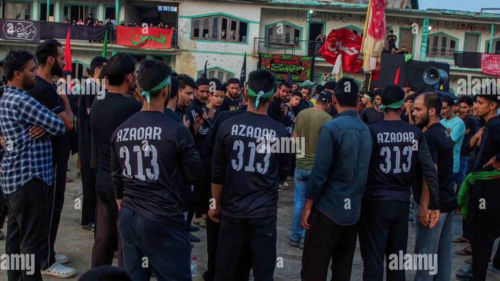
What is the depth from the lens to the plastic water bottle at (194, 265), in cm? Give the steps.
Edge pixels: (194, 256), (194, 277)
Real size across the view ≈ 23.9 cm
Size in the image = 277 - 256 = 21 px
Focal length ≈ 460 px
Depth = focal length · real size / size in the image = 460 · 23.9 / 21 = 523.5 cm
